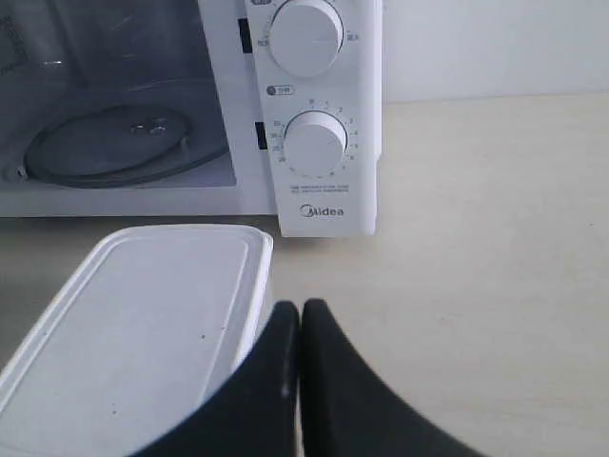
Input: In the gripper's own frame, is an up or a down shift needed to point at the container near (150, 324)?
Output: down
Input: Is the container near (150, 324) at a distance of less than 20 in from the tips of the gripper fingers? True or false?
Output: true
